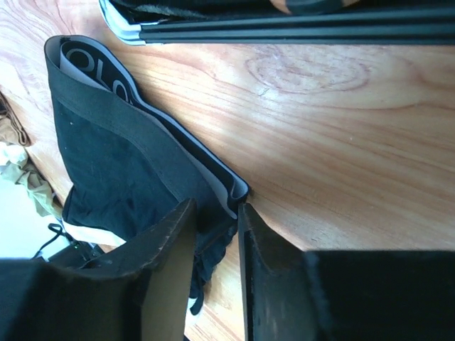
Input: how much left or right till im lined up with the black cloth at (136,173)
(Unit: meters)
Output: Should be 0.058 meters left.
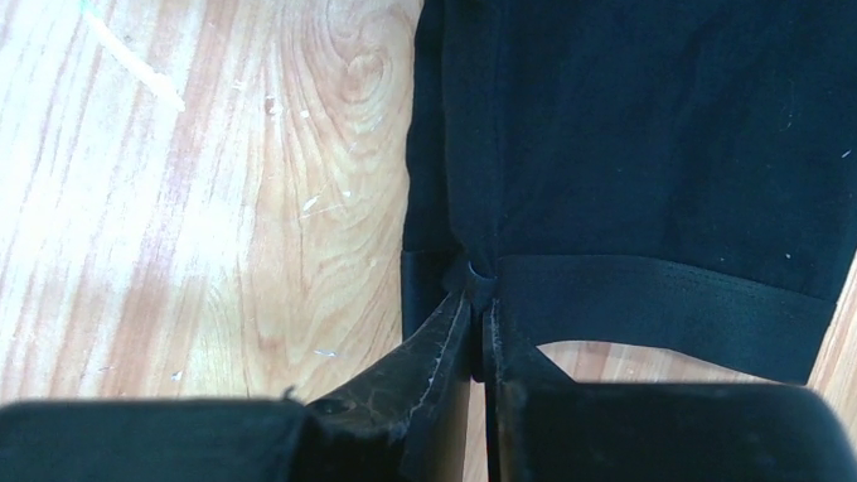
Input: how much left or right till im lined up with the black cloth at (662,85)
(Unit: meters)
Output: Should be 0.058 meters right.
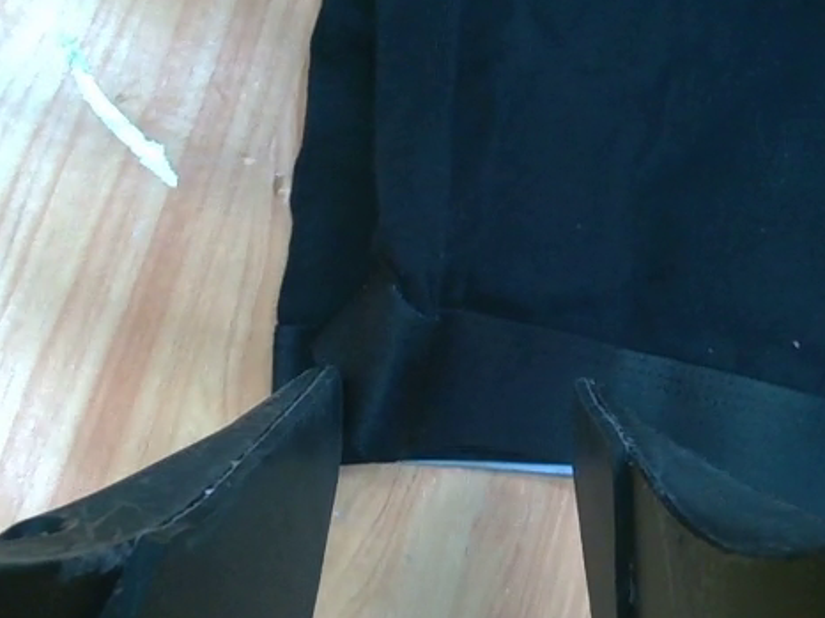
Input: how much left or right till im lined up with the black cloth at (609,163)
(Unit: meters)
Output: Should be 0.037 meters right.
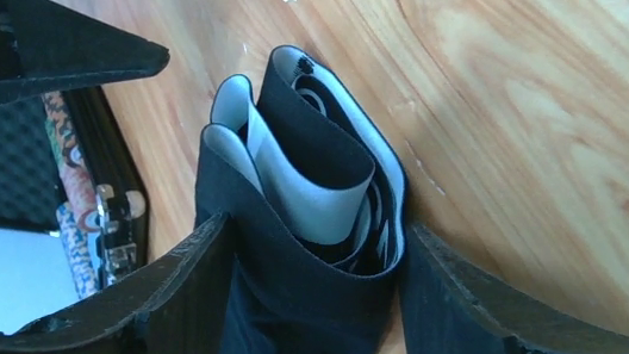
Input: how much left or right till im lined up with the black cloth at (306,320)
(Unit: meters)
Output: Should be 0.003 meters left.
